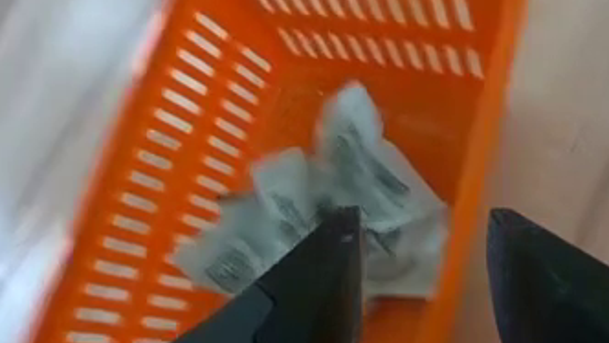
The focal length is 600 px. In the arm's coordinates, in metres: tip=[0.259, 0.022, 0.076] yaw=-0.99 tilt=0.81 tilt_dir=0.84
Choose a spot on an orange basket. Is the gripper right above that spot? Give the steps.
Orange basket: pixel (296, 22)
Going straight down, the gripper lands at: (448, 261)
Offset right in the picture ≈ -0.052 m
Offset up in the picture ≈ 0.089 m
Picture right, in the arm's axes = (cos(yaw), sin(yaw)) = (cos(-0.99), sin(-0.99)) = (0.549, -0.836)
Picture up, in the arm's axes = (-sin(yaw), cos(yaw)) = (0.836, 0.549)
Move = offset right × picture right + offset up × picture up = -0.052 × (0.549, -0.836) + 0.089 × (0.836, 0.549) = (0.046, 0.092) m
Goal = tip + move = (0.259, 0.022) + (0.046, 0.092) = (0.305, 0.114) m
Length of the move = √(0.046² + 0.092²) = 0.103 m
Lined up (within 0.02 m)? 0.103 ≥ 0.02, so no
